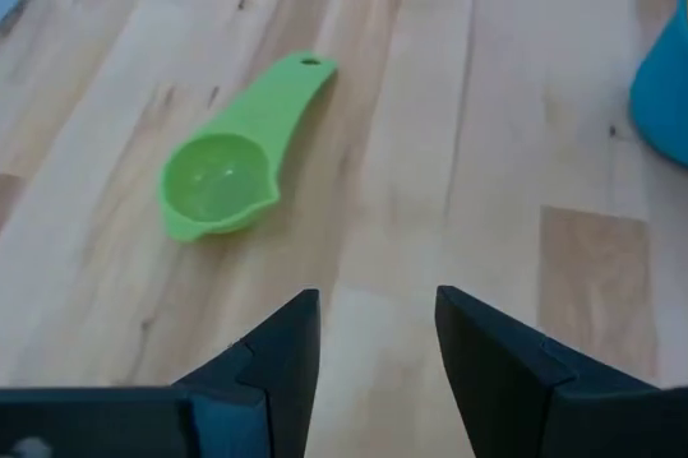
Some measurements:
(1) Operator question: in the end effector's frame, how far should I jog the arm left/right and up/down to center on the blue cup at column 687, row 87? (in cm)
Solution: Right: 13.5 cm / up: 5.5 cm
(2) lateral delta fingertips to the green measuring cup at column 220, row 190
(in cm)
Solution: Left: 6.8 cm
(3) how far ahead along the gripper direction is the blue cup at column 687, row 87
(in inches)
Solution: About 3.3 in
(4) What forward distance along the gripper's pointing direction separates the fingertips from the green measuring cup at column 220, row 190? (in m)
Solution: About 0.099 m
